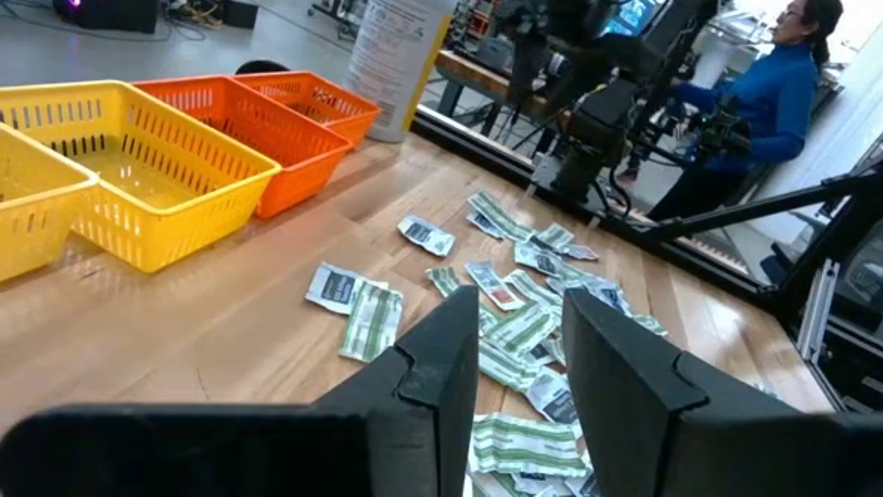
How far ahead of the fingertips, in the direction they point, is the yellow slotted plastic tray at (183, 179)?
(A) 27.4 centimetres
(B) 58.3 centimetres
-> A
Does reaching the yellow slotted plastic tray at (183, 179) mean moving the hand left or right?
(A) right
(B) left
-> B
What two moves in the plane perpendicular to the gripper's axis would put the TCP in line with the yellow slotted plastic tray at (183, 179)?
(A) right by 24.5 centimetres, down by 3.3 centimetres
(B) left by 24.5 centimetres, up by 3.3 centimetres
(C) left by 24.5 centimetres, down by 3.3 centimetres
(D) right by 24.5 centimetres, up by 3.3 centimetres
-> C
